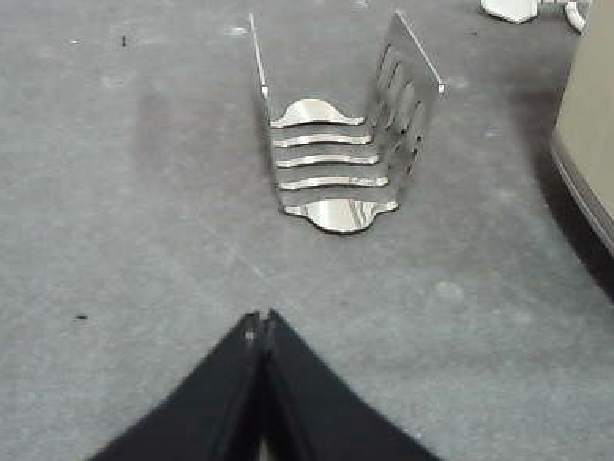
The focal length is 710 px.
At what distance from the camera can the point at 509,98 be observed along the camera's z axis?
41.3 cm

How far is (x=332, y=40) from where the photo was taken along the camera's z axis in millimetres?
466

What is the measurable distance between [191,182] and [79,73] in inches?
5.25

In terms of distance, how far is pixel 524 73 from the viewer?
1.439 feet

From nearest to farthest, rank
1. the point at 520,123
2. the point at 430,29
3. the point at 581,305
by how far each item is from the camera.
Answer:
the point at 581,305, the point at 520,123, the point at 430,29

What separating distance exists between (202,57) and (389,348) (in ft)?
0.819

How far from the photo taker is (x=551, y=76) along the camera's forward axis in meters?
0.436

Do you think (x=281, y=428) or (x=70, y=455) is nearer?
(x=281, y=428)

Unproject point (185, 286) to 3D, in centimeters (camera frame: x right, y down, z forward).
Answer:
(-4.8, 2.2, 28.2)

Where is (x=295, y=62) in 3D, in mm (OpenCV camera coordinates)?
(-7, -104, 439)

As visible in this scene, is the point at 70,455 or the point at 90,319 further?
the point at 90,319

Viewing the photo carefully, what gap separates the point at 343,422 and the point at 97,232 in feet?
0.770

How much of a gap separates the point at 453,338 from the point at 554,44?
278 mm

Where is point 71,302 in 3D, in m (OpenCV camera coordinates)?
(-0.090, 0.028, 0.273)

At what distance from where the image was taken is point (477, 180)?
0.349 metres

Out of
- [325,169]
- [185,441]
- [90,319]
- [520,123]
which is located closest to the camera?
[185,441]

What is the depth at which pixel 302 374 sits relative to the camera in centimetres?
10.5

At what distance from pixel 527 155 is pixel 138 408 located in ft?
0.761

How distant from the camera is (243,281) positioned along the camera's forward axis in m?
0.287

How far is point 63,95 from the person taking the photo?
0.395 metres

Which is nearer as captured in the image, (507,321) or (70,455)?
(70,455)

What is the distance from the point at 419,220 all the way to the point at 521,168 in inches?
2.81

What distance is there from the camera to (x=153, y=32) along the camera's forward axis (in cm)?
46.7
